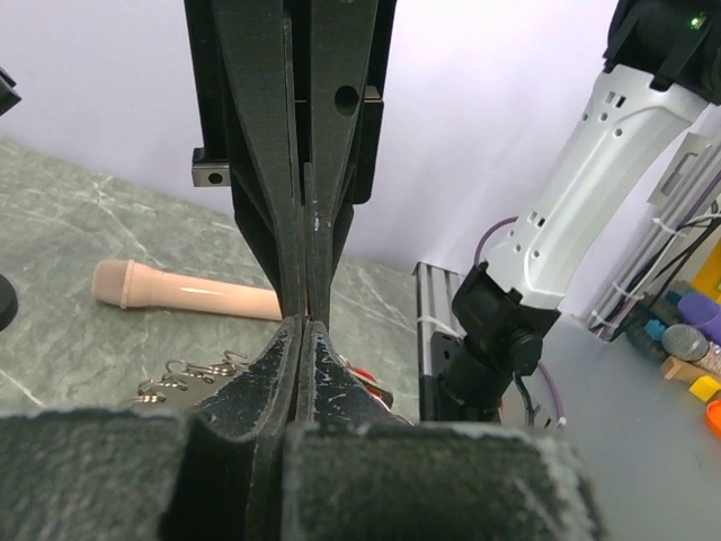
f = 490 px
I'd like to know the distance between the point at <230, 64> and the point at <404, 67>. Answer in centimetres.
55.3 cm
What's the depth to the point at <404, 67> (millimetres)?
649 mm
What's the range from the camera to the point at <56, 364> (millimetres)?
394 mm
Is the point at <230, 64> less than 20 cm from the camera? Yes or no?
yes
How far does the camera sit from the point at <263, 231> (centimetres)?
18.8 cm
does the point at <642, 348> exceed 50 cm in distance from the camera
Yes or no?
yes
